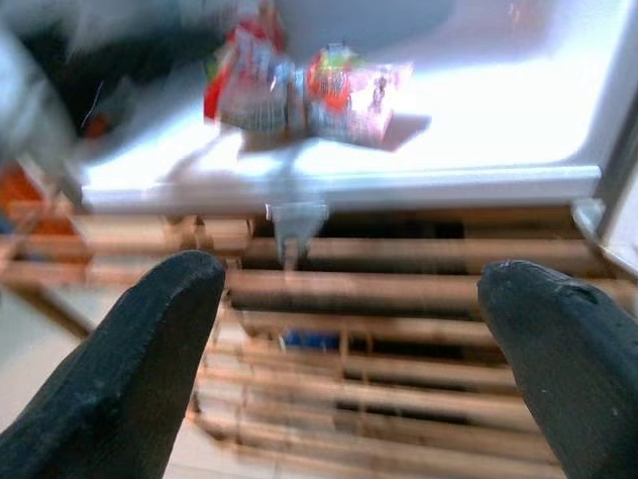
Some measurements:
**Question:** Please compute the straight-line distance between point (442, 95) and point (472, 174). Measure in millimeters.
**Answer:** My estimate is 82 millimeters.

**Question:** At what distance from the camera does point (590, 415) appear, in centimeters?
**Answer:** 6.7 centimeters.

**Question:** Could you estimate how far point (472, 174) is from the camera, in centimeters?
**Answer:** Maybe 24.1 centimeters.

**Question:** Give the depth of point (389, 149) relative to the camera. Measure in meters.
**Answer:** Maybe 0.264 meters.

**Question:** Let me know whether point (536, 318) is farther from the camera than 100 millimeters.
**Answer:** No

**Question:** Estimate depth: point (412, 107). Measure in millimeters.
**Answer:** 289 millimeters or so.

